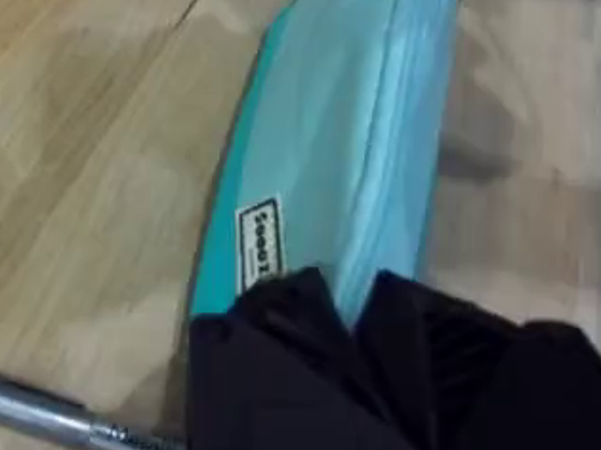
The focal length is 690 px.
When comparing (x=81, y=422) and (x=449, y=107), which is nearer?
(x=81, y=422)

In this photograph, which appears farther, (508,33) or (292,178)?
(508,33)

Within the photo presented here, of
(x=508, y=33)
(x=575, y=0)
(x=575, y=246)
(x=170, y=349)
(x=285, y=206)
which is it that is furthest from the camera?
(x=575, y=0)

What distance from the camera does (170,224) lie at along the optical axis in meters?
0.275

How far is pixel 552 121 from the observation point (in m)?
0.418

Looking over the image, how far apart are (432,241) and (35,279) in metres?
0.180

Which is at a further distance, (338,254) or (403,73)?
(403,73)

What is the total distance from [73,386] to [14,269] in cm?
4.8

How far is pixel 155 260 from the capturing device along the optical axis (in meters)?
0.263

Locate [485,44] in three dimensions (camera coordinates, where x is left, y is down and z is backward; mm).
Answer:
(-105, -104, -430)

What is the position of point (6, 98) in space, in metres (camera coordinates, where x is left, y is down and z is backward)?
(0.121, -0.053, -0.272)

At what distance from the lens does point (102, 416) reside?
220 mm

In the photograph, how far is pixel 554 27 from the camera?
1.546ft

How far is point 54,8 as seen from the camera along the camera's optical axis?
12.11 inches

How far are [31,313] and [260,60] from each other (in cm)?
16.1

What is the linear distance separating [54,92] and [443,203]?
0.615ft

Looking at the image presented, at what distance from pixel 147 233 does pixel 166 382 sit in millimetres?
60

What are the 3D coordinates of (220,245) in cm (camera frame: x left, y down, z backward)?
(2.9, 0.7, -24.8)

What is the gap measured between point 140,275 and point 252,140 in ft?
0.218

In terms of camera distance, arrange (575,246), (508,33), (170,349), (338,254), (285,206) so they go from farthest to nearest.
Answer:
(508,33), (575,246), (170,349), (285,206), (338,254)

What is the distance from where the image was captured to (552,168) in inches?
15.56

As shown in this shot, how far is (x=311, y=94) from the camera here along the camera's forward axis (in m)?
0.245

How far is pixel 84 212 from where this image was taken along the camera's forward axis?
10.26 inches
